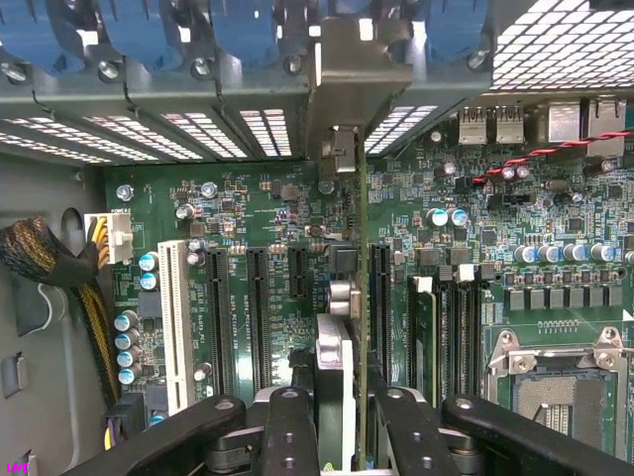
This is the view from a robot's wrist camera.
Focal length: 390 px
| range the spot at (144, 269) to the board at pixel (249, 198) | 6.1 cm |
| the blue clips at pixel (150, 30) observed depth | 7.2 cm |
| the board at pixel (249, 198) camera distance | 19.6 cm |
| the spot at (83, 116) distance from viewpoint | 9.9 cm |
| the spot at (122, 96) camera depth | 8.6 cm |
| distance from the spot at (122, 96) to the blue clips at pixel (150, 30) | 2.0 cm |
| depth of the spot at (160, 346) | 20.0 cm |
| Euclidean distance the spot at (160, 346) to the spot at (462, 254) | 16.1 cm |
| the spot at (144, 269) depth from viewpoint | 18.9 cm |
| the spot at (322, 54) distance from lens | 8.3 cm |
